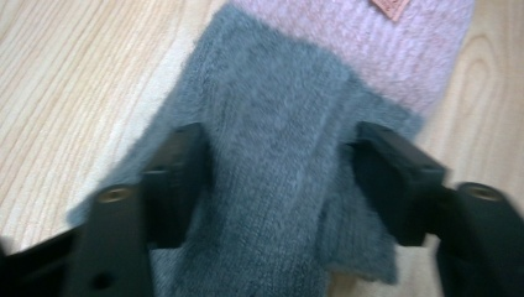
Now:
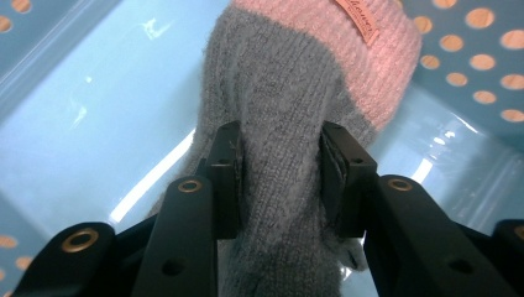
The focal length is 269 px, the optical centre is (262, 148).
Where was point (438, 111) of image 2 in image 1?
out of view
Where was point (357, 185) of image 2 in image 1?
on the gripper
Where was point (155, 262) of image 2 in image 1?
on the gripper
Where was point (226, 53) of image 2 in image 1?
moved
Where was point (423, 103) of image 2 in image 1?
out of view
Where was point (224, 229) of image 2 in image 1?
on the gripper
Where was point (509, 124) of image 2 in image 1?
out of view
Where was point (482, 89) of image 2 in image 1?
out of view
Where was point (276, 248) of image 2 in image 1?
moved
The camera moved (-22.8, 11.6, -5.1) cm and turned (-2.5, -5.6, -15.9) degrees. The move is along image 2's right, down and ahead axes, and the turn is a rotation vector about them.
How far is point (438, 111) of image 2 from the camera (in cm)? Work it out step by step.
In image 1: out of view, so can't triangulate
Estimated depth ≈ 15.0 cm
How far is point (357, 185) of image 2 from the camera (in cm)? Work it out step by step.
In image 1: it moves with the camera, so can't triangulate
Estimated depth ≈ 7.7 cm
